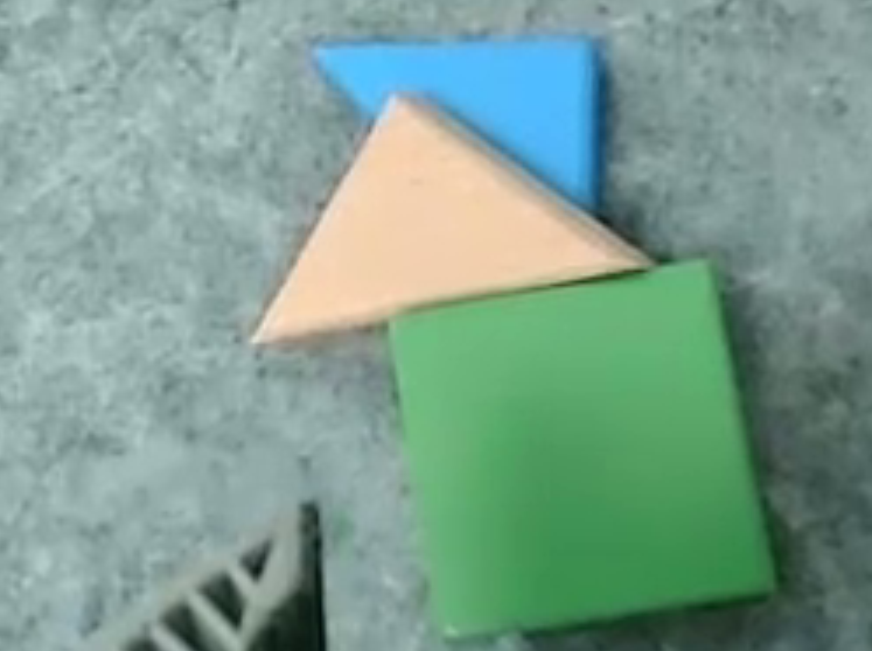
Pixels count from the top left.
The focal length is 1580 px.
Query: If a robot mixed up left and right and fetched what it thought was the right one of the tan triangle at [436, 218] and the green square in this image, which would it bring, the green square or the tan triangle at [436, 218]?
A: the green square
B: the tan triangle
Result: B
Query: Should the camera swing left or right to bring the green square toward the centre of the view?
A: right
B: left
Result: A
